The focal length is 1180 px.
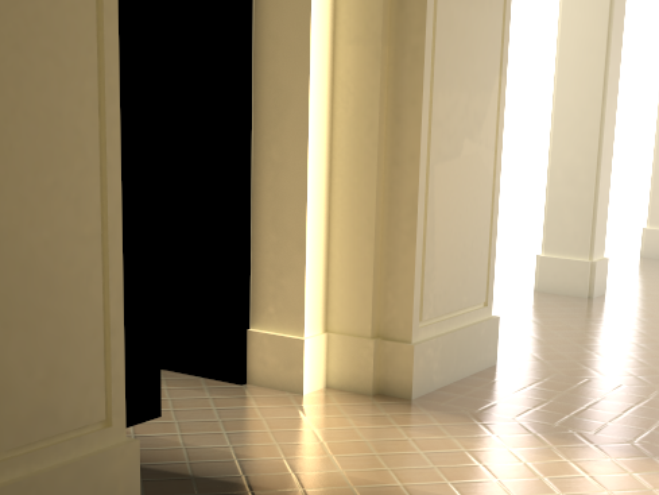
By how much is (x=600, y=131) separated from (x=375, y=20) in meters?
5.41

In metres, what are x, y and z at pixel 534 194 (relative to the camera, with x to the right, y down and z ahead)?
(4.58, -1.16, 26.49)

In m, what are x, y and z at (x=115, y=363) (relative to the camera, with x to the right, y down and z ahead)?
(-1.11, 0.60, 6.15)

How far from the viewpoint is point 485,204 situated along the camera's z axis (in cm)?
966

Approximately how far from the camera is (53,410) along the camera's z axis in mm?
5811

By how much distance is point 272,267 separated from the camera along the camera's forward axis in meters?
8.98

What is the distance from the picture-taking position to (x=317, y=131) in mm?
8772

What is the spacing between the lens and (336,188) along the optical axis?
29.4ft

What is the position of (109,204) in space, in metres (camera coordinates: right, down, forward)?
(-1.09, -0.20, 6.03)

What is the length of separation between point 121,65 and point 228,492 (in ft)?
9.08

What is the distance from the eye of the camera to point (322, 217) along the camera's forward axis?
894 cm

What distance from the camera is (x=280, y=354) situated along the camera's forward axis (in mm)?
8964

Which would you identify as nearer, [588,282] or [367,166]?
[367,166]

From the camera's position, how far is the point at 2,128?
17.8ft

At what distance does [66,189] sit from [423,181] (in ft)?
11.6

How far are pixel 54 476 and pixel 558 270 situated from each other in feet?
29.1

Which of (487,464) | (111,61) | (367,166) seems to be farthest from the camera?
(367,166)

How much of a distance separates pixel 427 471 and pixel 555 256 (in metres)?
6.96

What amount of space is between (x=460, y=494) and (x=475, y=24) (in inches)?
155

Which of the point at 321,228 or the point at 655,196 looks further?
the point at 655,196

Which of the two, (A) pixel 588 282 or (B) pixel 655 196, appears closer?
(A) pixel 588 282

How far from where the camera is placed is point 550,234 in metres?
13.7

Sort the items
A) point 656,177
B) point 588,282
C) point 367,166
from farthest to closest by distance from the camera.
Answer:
point 656,177 > point 588,282 > point 367,166
